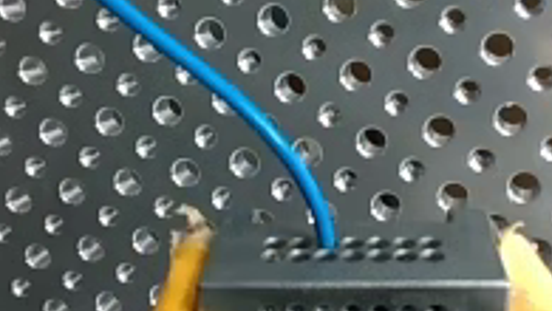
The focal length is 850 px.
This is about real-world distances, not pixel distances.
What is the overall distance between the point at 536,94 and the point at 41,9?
0.148 meters

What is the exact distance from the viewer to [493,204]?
0.239 meters

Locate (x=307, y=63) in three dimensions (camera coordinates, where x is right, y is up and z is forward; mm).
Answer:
(9, 26, 242)

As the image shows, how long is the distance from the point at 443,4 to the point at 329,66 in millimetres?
36

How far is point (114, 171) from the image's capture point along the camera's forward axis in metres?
0.272

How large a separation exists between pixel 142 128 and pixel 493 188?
10.7cm

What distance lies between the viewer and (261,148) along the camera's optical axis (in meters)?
0.255

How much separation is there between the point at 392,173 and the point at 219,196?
0.182 feet

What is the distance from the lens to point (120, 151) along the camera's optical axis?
269 mm

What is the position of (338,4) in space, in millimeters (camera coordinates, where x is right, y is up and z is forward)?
(17, 42, 237)

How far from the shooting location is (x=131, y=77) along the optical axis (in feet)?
0.863

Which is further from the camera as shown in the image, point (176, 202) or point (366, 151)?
point (176, 202)

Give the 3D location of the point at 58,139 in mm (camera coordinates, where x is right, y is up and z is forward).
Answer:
(-69, 5, 276)

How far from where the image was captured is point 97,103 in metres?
0.266

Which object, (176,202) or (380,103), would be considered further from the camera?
(176,202)

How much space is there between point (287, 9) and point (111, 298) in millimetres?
117

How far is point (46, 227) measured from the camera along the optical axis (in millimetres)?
286

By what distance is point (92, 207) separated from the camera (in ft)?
0.913

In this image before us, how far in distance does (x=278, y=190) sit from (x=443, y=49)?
0.067 meters

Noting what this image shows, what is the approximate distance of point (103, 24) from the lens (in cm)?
25.8
